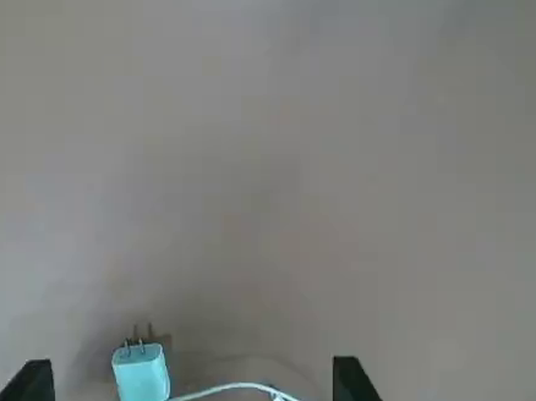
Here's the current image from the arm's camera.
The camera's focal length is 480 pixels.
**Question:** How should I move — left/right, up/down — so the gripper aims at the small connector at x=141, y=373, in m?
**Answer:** Left 0.061 m and down 0.121 m

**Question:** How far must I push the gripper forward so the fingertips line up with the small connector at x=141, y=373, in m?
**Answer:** Around 0.226 m

